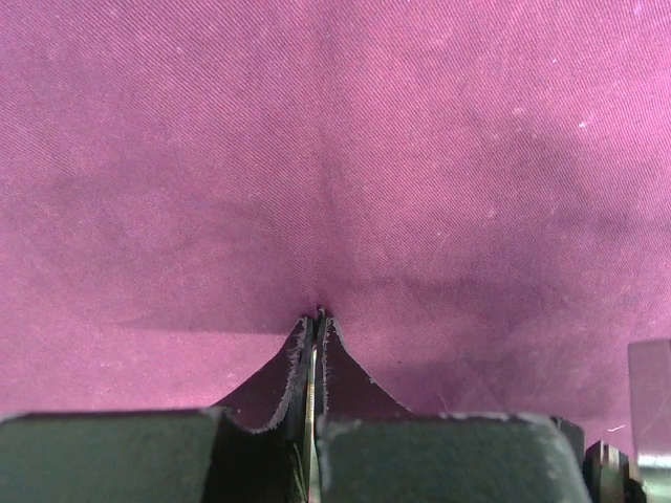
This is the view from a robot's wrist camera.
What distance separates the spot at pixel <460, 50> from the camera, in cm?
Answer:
10.3 centimeters
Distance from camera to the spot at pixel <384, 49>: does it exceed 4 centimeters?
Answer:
yes
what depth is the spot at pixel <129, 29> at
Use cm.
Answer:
9.0 centimeters
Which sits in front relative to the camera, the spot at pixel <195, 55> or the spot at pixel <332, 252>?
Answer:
the spot at pixel <195, 55>
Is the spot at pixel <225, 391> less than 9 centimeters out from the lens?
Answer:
no
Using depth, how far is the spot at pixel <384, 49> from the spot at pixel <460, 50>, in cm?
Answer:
2.0 centimeters
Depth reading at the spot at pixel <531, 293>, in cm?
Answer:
15.5 centimeters
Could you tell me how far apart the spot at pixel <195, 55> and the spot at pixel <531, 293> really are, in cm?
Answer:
13.7 centimeters
